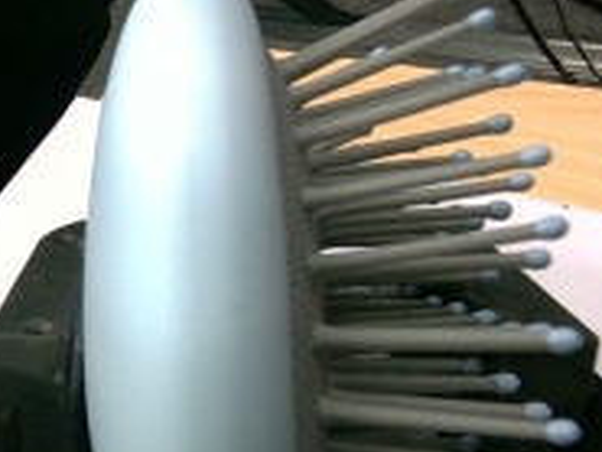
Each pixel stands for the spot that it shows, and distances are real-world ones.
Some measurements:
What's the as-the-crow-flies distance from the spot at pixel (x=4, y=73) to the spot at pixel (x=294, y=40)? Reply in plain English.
The actual distance between the spot at pixel (x=4, y=73) and the spot at pixel (x=294, y=40) is close to 0.63 m.
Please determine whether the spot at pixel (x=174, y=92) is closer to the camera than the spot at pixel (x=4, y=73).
yes
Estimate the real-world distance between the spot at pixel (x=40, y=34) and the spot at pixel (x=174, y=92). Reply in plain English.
The real-world distance between the spot at pixel (x=40, y=34) and the spot at pixel (x=174, y=92) is approximately 1.51 m.
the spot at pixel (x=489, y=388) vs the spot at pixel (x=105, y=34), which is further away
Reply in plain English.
Of the pair the spot at pixel (x=489, y=388) and the spot at pixel (x=105, y=34), the one farther out is the spot at pixel (x=105, y=34).
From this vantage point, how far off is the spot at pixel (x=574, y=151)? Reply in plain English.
The scene depth at the spot at pixel (x=574, y=151) is 0.43 m.
